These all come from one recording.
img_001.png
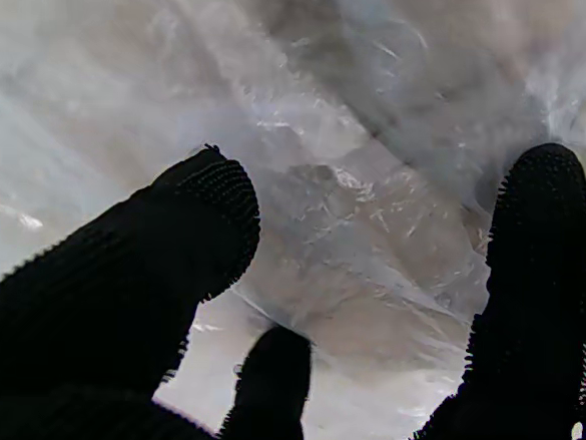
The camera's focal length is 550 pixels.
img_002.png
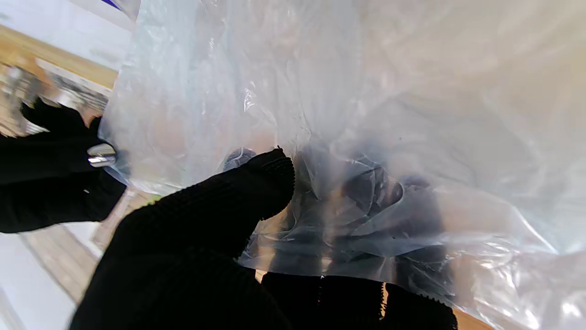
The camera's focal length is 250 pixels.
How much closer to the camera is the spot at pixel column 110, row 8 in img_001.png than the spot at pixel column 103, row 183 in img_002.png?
3.3 inches

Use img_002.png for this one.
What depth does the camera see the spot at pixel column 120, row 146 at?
7.2 inches

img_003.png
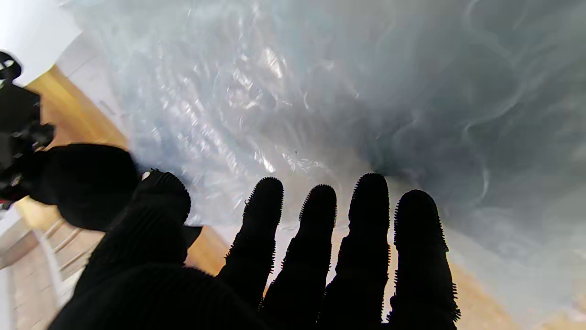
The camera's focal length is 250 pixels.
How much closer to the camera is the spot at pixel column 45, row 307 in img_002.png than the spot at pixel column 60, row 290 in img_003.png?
3.2 inches

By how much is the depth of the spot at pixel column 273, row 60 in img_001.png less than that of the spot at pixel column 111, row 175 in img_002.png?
3.2 inches

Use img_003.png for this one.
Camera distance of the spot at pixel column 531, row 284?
4.4 inches

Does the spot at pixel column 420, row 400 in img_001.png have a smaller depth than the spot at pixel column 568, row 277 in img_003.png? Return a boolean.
false

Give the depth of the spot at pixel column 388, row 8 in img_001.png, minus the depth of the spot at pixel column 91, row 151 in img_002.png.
-3.1 inches

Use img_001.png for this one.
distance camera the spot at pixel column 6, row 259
7.0 inches

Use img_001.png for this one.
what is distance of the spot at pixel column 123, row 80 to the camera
4.6 inches

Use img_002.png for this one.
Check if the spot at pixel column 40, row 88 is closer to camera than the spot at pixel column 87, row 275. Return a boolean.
false

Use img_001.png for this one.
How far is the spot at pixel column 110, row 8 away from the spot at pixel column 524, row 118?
3.2 inches

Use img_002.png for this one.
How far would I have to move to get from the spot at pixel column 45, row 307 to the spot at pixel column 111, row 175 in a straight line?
19.3 inches

